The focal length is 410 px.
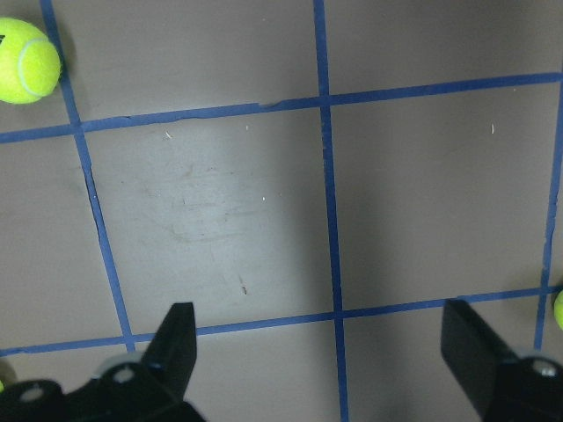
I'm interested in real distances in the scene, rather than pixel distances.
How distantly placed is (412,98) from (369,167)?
3.07 inches

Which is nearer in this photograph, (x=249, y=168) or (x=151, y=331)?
(x=249, y=168)

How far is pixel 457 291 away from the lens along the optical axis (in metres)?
0.468

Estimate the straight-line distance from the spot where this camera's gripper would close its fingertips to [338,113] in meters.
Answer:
0.278

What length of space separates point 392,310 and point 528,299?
159 millimetres

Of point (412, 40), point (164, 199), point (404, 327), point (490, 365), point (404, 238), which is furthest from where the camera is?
point (404, 327)

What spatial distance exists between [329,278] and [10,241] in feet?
1.097

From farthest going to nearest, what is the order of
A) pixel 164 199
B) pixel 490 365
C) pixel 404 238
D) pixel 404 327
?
pixel 404 327
pixel 404 238
pixel 164 199
pixel 490 365

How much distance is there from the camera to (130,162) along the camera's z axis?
0.404 metres

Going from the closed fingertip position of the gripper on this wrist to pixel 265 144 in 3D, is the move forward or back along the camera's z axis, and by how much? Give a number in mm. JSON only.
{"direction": "forward", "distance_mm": 247}

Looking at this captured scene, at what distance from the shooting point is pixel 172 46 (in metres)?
0.374

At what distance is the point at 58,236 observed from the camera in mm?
422

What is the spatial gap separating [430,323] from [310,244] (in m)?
0.175

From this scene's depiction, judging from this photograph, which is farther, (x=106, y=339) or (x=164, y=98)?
(x=106, y=339)

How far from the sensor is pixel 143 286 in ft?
1.457

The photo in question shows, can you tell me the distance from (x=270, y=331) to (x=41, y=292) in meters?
0.251

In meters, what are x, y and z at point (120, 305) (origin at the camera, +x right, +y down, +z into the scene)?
(-0.184, 0.105, 0.449)

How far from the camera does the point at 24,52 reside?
12.61 inches

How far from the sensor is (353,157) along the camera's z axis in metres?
0.415

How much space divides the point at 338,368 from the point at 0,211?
404 millimetres

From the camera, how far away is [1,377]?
46.8 cm

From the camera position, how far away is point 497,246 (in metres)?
0.454

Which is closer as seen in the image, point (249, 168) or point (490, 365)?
point (490, 365)

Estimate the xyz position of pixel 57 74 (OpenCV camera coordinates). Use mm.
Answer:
(-199, -117, 353)

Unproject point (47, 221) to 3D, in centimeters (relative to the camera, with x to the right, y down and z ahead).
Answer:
(-24.5, 1.2, 41.7)

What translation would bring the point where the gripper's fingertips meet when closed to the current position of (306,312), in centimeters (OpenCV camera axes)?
(0.9, 7.8, 30.6)

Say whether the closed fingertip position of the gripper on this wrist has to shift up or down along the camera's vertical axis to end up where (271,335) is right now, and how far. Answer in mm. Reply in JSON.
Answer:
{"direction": "down", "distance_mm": 106}
